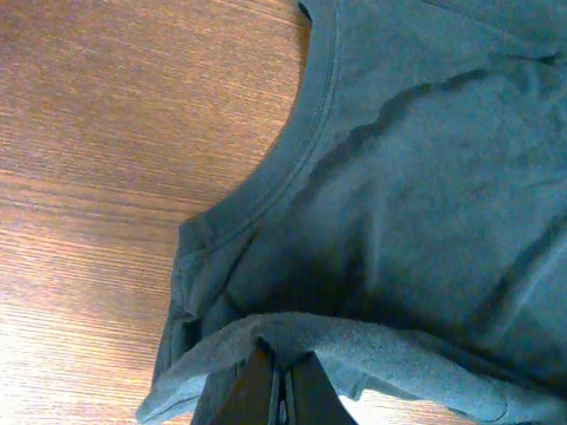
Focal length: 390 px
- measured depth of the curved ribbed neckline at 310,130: 0.27 m
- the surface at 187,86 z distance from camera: 0.26 m
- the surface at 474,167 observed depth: 0.29 m
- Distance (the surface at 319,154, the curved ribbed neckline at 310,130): 0.02 m
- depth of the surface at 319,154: 0.27 m
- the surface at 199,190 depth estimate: 0.26 m
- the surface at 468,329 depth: 0.29 m
